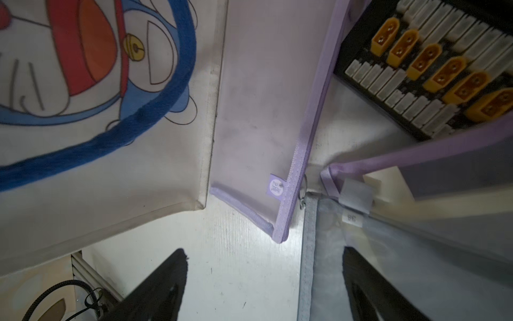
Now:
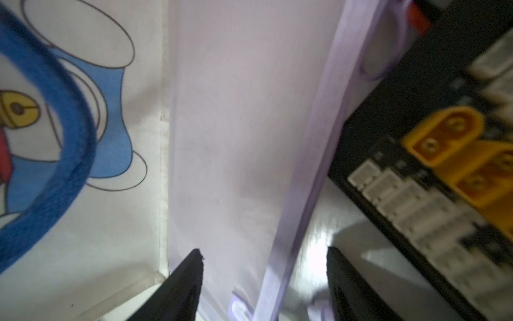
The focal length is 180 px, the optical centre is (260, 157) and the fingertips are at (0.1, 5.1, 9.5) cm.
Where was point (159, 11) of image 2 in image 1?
out of view
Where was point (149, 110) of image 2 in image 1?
[202, 66]
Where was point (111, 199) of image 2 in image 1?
[174, 129]
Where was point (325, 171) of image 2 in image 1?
[332, 70]
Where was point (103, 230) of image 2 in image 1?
[167, 152]
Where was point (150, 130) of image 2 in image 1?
[202, 81]
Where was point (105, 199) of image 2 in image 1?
[171, 128]
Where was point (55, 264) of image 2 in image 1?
[139, 168]
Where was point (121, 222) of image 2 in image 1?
[178, 149]
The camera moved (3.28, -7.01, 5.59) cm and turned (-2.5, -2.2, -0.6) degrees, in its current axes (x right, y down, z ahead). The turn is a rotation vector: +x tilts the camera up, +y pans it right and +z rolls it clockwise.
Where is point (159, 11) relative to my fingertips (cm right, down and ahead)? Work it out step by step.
In image 1: out of view, so can't triangulate
Estimated depth ≈ 12.6 cm
Right of the camera ≈ -7.1 cm
Down from the camera ≈ -9.6 cm
Offset = (right, down, depth) − fingertips = (-7.1, -9.6, 12.6) − (0.1, 5.1, 9.5) = (-7.2, -14.7, 3.1) cm
If I closed now, would that point be between the fingertips? no
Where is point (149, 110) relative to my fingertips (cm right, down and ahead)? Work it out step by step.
In image 1: (202, 66)
Lens distortion: small
With the camera's turn undone = (202, 66) rotated by (2.5, 2.2, 0.6) degrees = (209, 56)
Disparity in x = 209 − 149 = 60 px
Pixels from centre = 209 − 260 = -51 px
Depth = (focal length × move right − pixels from centre × move ahead) / disparity = (180 × 3.28 − (-51) × 5.59) / 60 = (590.4 − (-285.09)) / 60 = 875.49 / 60 = 14.6 cm
Right of the camera ≈ -9.0 cm
Down from the camera ≈ -3.6 cm
Offset = (right, down, depth) − fingertips = (-9.0, -3.6, 14.6) − (0.1, 5.1, 9.5) = (-9.1, -8.7, 5.1) cm
If I closed now, would that point be between the fingertips? no
